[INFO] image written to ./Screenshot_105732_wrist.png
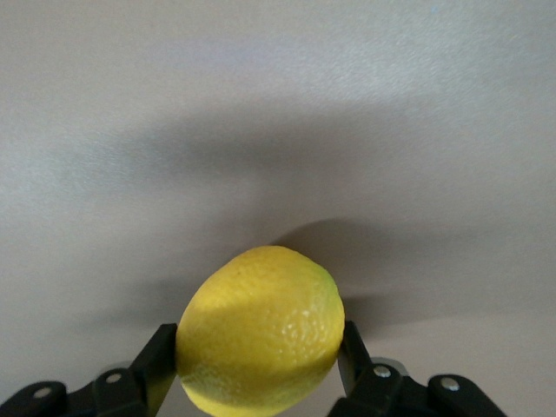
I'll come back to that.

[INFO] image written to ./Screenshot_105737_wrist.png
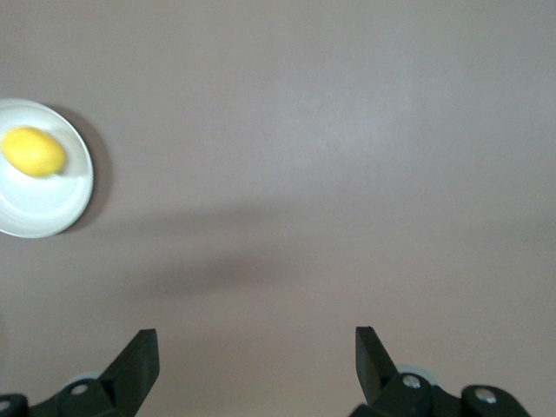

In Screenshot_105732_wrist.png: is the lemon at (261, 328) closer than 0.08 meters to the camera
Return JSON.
{"answer": false}

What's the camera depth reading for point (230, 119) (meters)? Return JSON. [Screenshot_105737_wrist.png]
{"answer_m": 0.500}

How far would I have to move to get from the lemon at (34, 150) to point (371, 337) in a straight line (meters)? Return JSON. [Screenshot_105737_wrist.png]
{"answer_m": 0.502}

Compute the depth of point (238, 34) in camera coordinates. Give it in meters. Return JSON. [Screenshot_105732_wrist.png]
{"answer_m": 0.146}

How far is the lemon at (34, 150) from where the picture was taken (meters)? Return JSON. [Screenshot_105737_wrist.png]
{"answer_m": 0.449}

